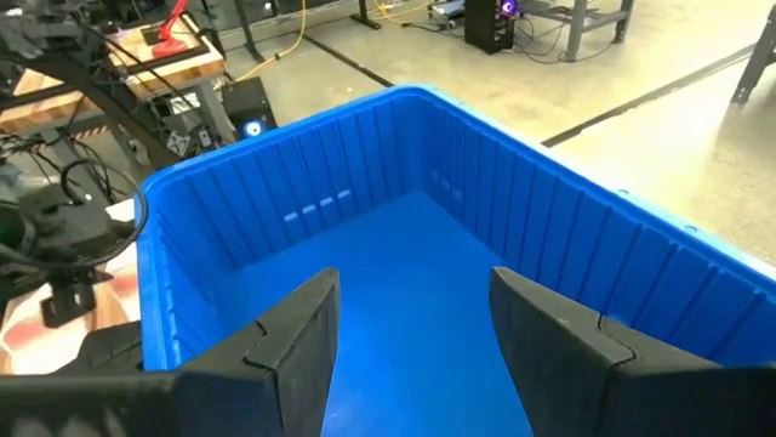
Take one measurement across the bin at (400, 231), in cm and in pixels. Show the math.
Actual size ~ 55.1 cm
Edge pixels: (138, 261), (757, 261)
Apparent size = 757 - 138 = 619 px
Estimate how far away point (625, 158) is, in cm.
231.5
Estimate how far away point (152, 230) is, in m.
0.442
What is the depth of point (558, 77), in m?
3.239
